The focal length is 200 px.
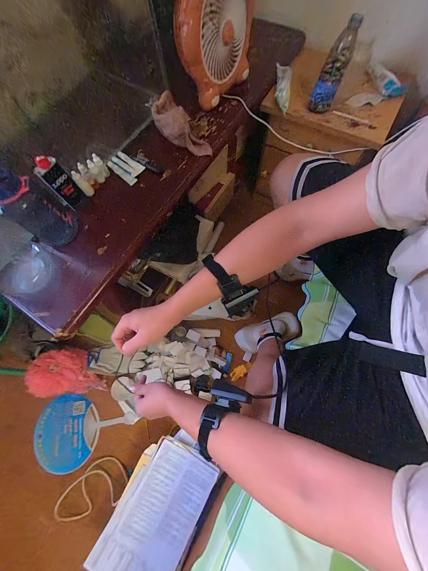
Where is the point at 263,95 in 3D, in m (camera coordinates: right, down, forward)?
(0.169, -0.645, 0.697)

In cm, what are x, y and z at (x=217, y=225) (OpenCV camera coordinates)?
(1.6, -30.2, 102.4)

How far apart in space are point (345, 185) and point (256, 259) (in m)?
0.147

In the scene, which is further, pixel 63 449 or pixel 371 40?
pixel 63 449

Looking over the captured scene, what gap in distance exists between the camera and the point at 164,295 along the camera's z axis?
952 mm

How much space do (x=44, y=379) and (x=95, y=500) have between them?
1.645 feet

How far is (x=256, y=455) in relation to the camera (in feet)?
0.852

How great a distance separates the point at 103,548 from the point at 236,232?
124.5 centimetres

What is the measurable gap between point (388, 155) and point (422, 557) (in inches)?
13.21

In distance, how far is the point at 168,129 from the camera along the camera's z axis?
0.570 meters

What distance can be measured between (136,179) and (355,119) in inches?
27.98

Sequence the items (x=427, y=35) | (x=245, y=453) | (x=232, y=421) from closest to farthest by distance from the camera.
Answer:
(x=245, y=453) < (x=232, y=421) < (x=427, y=35)

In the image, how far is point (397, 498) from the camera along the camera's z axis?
6.64 inches

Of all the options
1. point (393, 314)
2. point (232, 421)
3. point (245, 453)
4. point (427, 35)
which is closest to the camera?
point (245, 453)

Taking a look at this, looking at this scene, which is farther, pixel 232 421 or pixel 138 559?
pixel 138 559

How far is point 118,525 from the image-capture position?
2.050 feet

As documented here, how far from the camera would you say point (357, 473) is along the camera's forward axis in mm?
203

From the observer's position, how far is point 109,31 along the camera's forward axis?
525 mm

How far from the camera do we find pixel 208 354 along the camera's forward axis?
860 mm

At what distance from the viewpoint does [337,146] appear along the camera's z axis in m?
0.671

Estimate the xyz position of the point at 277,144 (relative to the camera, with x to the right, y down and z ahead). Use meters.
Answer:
(0.241, -0.530, 0.774)

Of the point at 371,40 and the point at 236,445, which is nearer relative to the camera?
the point at 236,445

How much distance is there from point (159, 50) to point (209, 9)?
0.164 metres
